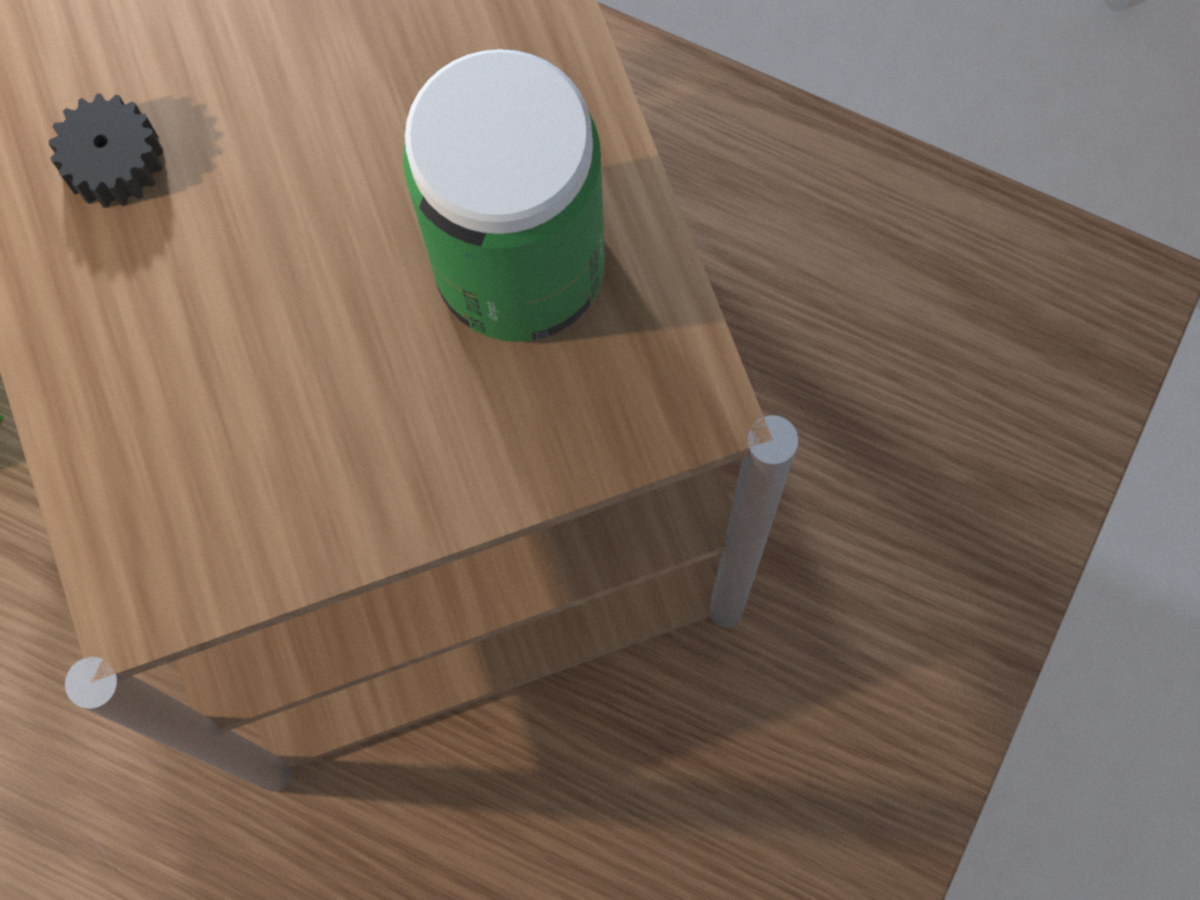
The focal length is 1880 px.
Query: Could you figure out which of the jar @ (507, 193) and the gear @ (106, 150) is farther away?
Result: gear
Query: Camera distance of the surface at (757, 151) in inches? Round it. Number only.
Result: 49
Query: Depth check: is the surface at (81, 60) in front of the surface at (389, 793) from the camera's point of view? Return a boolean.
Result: True
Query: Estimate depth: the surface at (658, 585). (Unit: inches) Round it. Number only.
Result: 46
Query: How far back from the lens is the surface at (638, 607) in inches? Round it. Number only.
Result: 46
